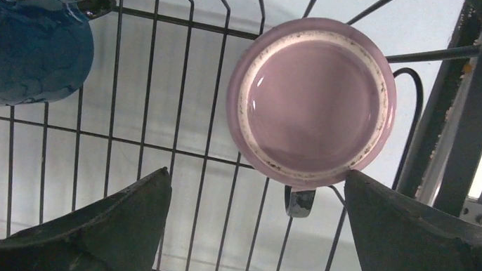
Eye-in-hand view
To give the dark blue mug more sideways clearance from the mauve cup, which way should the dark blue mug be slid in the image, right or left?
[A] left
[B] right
A

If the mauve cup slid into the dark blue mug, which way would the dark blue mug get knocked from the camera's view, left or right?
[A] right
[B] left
B

